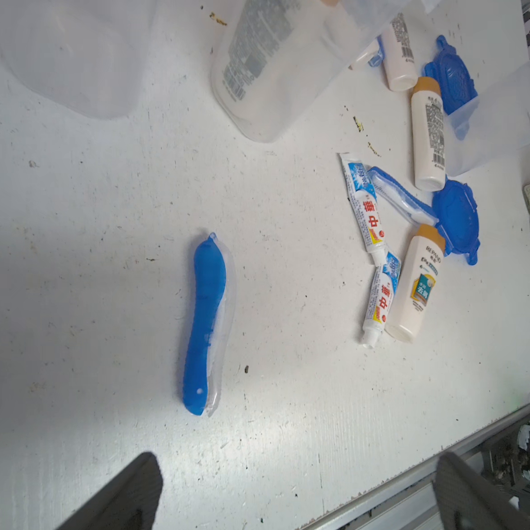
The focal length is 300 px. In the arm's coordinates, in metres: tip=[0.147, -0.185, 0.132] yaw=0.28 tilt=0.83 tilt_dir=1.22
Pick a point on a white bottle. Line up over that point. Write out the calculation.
White bottle: pixel (426, 102)
Going straight down, the gripper lands at: (188, 405)
Gap right in the image ≈ 0.247 m
Gap up in the image ≈ 0.292 m
Image right, in the arm's axes = (cos(yaw), sin(yaw)) = (cos(0.28), sin(0.28)) = (0.961, 0.276)
Image up, in the arm's axes = (-sin(yaw), cos(yaw)) = (-0.276, 0.961)
Move = gap right × image right + gap up × image up = 0.247 × (0.961, 0.276) + 0.292 × (-0.276, 0.961) = (0.157, 0.349) m
New position = tip + move = (0.147, -0.185) + (0.157, 0.349) = (0.304, 0.164) m
Distance to move = √(0.157² + 0.349²) = 0.383 m
Lined up before moving (within 0.02 m)? 0.383 ≥ 0.02, so no
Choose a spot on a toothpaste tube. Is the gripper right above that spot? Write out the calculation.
Toothpaste tube: pixel (360, 190)
Going straight down, the gripper lands at: (188, 405)
Gap right in the image ≈ 0.152 m
Gap up in the image ≈ 0.171 m
Image right, in the arm's axes = (cos(yaw), sin(yaw)) = (cos(0.28), sin(0.28)) = (0.961, 0.276)
Image up, in the arm's axes = (-sin(yaw), cos(yaw)) = (-0.276, 0.961)
Move = gap right × image right + gap up × image up = 0.152 × (0.961, 0.276) + 0.171 × (-0.276, 0.961) = (0.099, 0.206) m
New position = tip + move = (0.147, -0.185) + (0.099, 0.206) = (0.246, 0.021) m
Distance to move = √(0.099² + 0.206²) = 0.229 m
Lined up (within 0.02 m)? 0.229 ≥ 0.02, so no
